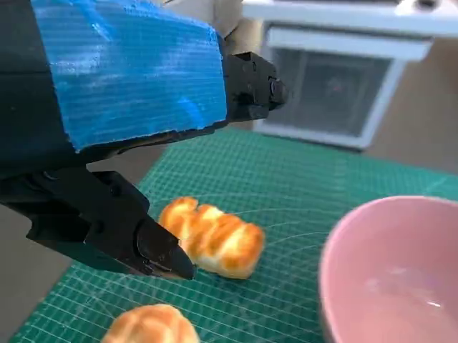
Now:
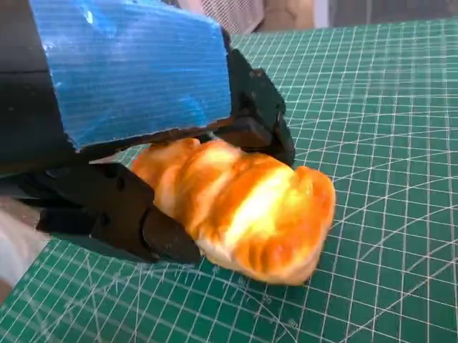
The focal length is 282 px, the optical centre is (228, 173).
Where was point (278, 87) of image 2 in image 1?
[234, 171]
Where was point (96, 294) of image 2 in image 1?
[120, 286]
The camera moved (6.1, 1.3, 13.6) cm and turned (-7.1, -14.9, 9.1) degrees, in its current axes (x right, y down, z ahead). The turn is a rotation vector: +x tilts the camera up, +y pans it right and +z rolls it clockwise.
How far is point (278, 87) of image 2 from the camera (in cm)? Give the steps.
Match in image 1: (234, 171)
Lens distortion: small
Without the rotation = (234, 171) rotated by (7.1, 14.9, -9.1) degrees = (306, 128)
Shift in y = 128 − 87 = 41 px
Pixels from centre = 128 − 173 = -45 px
Depth = (focal length × move down − pixels from centre × move ahead) / shift = (282 × 1.3 − (-45) × 13.6) / 41 = (366.6 − (-612)) / 41 = 978.6 / 41 = 23.9 cm
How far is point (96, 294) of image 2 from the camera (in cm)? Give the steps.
Match in image 1: (120, 286)
Lens distortion: small
Without the rotation = (120, 286) rotated by (7.1, 14.9, -9.1) degrees = (215, 251)
Shift in x = 215 − 96 = 119 px
Pixels from centre = 215 − 228 = -13 px
Depth = (focal length × move right − pixels from centre × move ahead) / shift = (282 × 6.1 − (-13) × 13.6) / 119 = (1720.2 − (-176.8)) / 119 = 1897 / 119 = 15.9 cm
